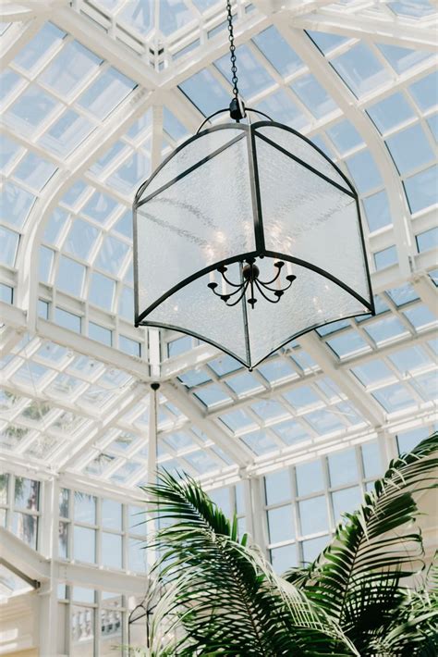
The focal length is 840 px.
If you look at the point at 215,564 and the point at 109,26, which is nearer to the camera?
the point at 215,564

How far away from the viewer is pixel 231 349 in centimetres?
418

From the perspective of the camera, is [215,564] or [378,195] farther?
[378,195]

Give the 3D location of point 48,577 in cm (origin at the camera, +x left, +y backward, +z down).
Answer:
(256, -1260, 374)

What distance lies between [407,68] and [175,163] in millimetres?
6500

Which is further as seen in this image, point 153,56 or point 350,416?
point 350,416

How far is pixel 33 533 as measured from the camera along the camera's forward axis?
13133mm

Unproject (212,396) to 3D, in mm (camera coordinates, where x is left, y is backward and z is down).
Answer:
(99, -13898, 1124)

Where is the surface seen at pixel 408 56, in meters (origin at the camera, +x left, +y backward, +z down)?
(-2.05, -9.05, -2.92)

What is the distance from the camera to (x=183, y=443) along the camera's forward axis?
14.9 m

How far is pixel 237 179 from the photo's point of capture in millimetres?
3109

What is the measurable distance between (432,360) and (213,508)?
10003 mm

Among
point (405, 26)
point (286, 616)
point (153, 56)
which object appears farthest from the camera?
point (153, 56)

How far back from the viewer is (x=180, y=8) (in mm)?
9531

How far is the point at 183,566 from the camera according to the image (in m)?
2.66

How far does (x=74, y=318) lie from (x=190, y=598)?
9.48 metres

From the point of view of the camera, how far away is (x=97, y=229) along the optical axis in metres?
11.8

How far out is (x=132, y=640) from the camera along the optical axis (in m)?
14.2

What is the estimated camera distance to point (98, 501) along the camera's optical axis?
14.5m

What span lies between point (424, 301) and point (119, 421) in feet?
18.7

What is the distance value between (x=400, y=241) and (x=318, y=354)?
105 inches

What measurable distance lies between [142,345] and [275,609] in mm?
10575

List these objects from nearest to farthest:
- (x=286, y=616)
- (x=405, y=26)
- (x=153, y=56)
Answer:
(x=286, y=616) → (x=405, y=26) → (x=153, y=56)
